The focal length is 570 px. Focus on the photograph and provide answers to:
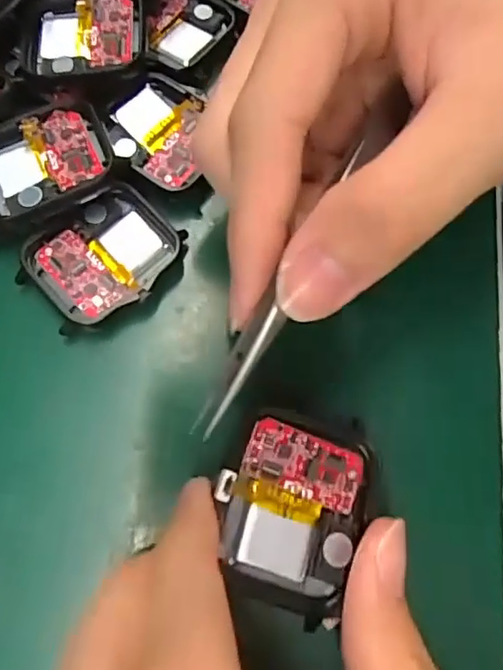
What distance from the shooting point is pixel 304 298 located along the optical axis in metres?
0.130

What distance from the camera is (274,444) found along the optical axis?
14.7 cm

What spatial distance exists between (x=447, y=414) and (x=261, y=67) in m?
0.125

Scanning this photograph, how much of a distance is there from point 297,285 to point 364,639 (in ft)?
0.254

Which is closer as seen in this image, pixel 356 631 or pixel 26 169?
pixel 356 631

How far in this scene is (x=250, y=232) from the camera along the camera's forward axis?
0.134 m

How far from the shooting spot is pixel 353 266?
0.127m

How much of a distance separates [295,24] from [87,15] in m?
0.098

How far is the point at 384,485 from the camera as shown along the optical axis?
191 millimetres

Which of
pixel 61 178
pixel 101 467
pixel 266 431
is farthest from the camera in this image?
pixel 101 467

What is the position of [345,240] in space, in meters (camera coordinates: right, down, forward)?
(0.020, -0.021, 0.123)

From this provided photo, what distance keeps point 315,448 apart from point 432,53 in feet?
0.330

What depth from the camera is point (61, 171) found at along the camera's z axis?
169 mm

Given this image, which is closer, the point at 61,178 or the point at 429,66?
the point at 429,66

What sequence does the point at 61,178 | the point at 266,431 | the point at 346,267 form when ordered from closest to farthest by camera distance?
the point at 346,267 → the point at 266,431 → the point at 61,178

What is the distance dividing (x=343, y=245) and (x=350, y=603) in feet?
0.263

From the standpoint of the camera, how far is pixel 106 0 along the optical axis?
0.186m

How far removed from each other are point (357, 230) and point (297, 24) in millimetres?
52

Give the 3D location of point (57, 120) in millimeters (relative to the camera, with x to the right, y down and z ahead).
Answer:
(-63, -70, 175)

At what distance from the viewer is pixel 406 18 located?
12.9cm

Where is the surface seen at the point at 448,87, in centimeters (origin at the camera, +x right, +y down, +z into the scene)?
(4.4, -5.5, 12.3)

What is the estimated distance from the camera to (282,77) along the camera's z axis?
0.127 metres
